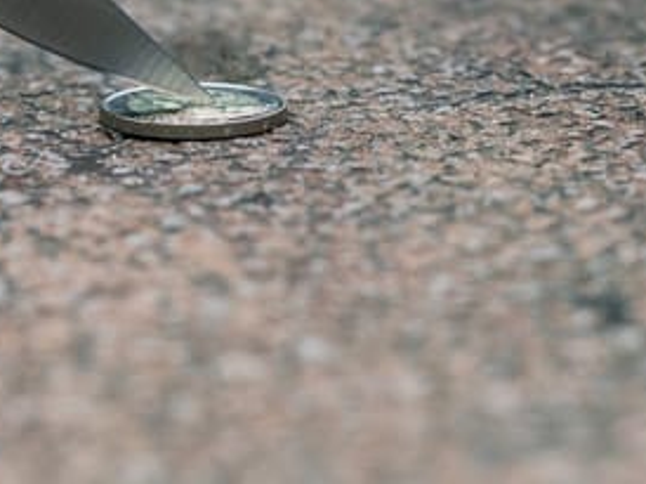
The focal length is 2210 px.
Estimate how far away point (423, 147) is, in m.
0.293
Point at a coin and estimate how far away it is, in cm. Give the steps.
Position in the image: (194, 116)
Edge pixels: (100, 114), (286, 112)
Apparent size = √((286 − 100)² + (114 − 112)²) = 186 px
Physical size ≈ 2.5 cm
Distance from the camera = focal length × physical size / apparent size = 2210 × 2.5 / 186 = 29.7 cm
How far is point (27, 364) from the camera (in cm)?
23.5
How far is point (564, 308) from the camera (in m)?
0.244
